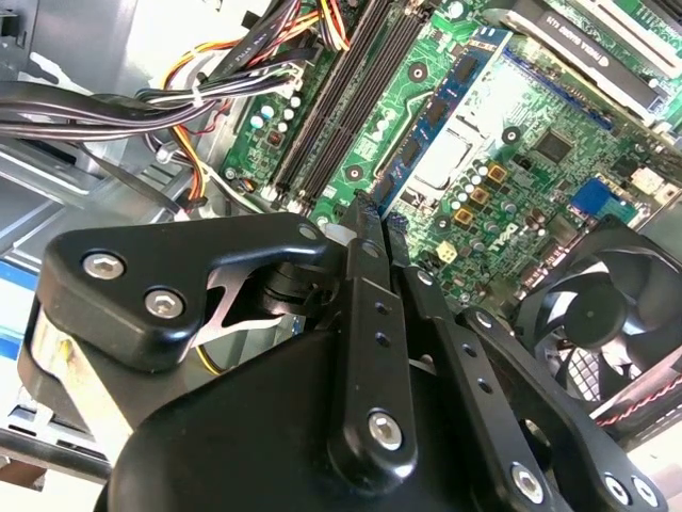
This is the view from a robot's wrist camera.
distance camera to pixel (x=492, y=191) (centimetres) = 29
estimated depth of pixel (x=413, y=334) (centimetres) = 10
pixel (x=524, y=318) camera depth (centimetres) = 27
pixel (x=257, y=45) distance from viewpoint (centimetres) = 20
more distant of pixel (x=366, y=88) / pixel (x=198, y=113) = pixel (x=366, y=88)
